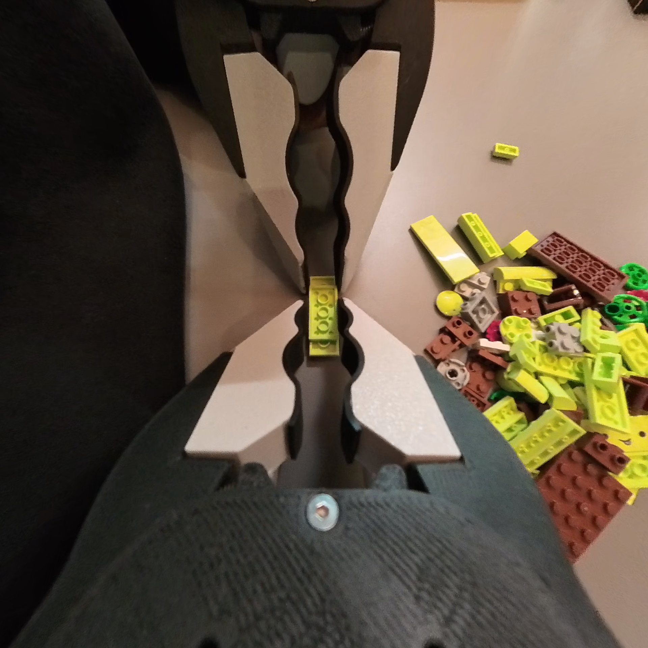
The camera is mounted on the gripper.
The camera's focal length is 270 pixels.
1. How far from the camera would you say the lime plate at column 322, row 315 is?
about 148 mm
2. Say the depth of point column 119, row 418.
about 111 mm
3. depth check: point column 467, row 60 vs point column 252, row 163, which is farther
point column 467, row 60
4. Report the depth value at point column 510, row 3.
about 243 mm
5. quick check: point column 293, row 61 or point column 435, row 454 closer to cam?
point column 435, row 454
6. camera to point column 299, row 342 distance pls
about 106 mm
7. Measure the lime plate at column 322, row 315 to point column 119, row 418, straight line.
about 101 mm
